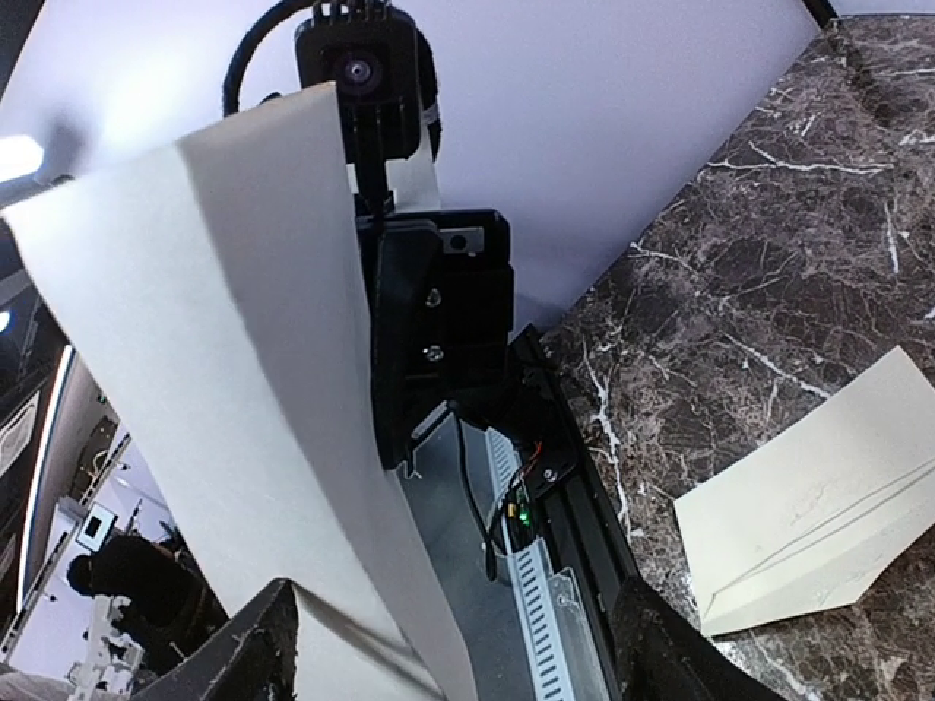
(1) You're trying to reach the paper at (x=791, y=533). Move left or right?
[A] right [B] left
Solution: [A] right
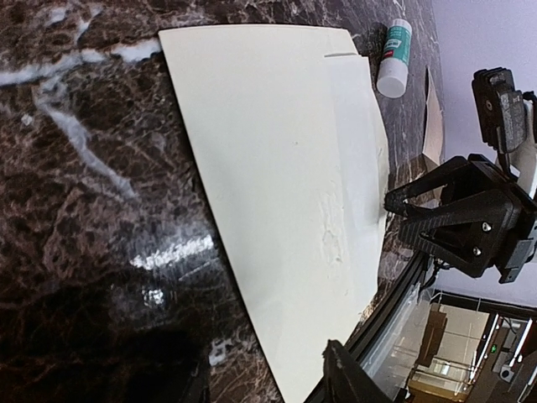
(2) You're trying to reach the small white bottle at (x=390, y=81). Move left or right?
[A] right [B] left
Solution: [A] right
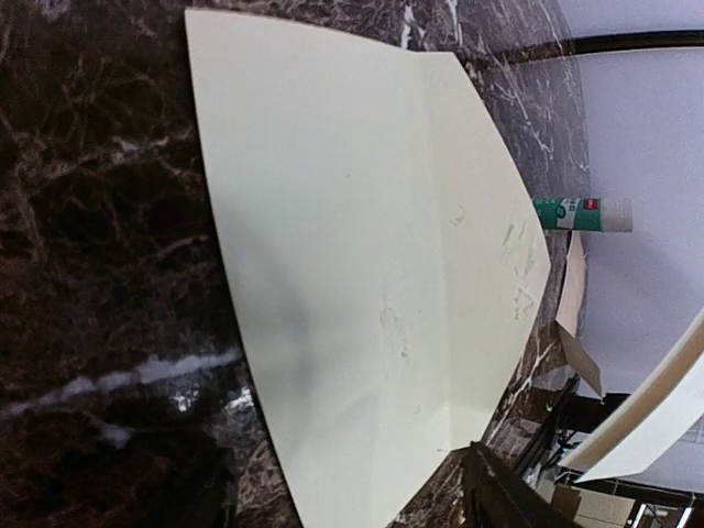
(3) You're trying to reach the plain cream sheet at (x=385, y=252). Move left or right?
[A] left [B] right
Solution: [B] right
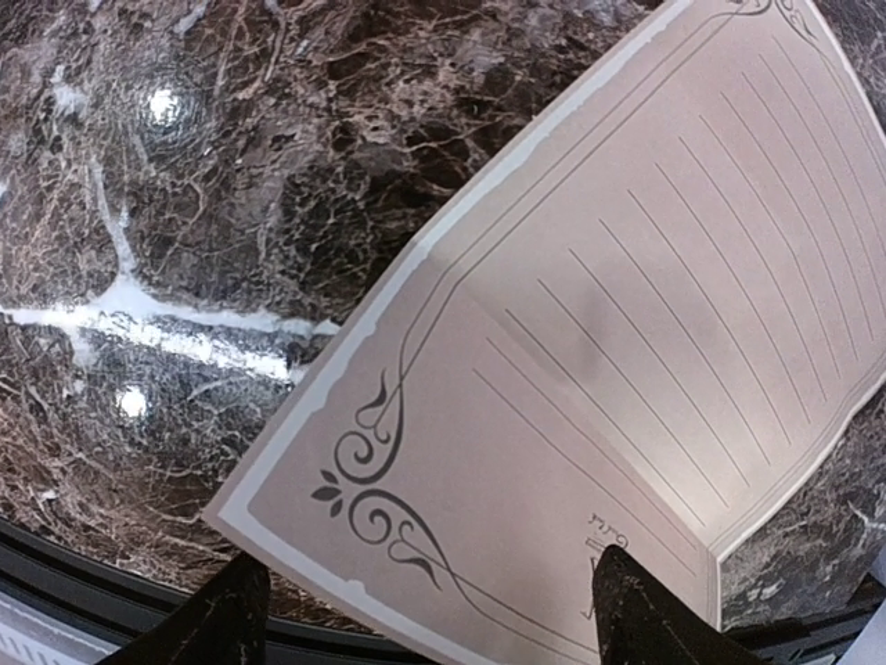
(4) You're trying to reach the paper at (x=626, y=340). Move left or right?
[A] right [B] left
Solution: [A] right
